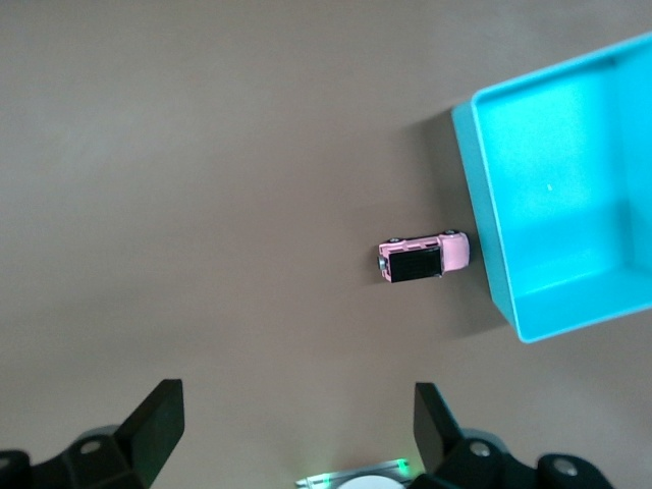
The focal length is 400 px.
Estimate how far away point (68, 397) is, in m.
0.630
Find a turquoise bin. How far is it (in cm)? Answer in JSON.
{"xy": [555, 140], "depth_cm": 54.4}
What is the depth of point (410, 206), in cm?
56.6
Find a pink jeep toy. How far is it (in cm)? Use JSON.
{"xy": [405, 259], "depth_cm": 54.0}
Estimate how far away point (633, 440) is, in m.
0.686
